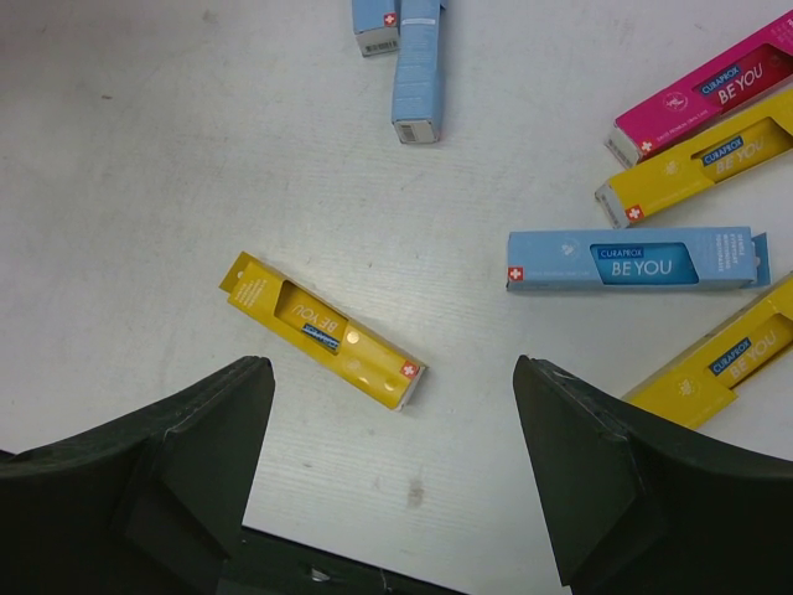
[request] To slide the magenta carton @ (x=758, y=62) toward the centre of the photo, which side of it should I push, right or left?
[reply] Right.
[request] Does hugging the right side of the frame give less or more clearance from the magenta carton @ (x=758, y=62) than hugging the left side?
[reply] Less.
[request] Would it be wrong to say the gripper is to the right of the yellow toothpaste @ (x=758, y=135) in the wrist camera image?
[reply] Yes.
